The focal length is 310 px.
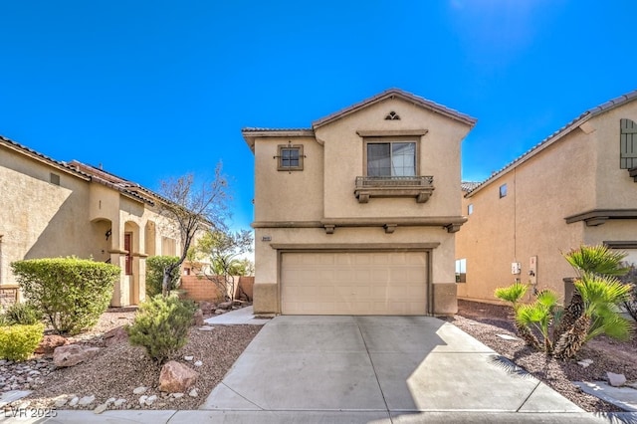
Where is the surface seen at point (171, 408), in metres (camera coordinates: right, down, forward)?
(-2.13, 2.85, 4.49)

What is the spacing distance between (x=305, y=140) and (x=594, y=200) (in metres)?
9.18

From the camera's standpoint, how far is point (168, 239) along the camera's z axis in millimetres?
18016

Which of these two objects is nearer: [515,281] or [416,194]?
[416,194]

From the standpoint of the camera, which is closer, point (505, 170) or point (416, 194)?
point (416, 194)

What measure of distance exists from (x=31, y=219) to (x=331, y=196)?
1040 centimetres

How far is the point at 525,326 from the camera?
22.5 ft

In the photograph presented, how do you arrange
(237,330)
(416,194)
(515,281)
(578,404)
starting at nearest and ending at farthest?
(578,404) < (237,330) < (416,194) < (515,281)

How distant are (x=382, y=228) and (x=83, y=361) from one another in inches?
335

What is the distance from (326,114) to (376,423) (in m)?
8.74

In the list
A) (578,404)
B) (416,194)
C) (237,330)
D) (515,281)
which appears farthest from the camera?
(515,281)

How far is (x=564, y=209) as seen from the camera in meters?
10.5

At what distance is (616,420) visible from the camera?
14.0 feet

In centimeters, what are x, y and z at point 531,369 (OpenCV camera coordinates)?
(404, 298, 585)

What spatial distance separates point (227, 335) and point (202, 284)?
7511 millimetres

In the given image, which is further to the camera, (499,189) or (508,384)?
(499,189)

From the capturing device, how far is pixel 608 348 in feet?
23.5

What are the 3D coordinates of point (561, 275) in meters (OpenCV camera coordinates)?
(8.33, 2.16, 10.59)

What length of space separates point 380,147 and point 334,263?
13.9 feet

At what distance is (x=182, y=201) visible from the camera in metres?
11.5

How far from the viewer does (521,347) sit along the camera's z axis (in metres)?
6.98

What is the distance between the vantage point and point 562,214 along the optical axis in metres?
10.6

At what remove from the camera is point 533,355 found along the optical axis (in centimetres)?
648
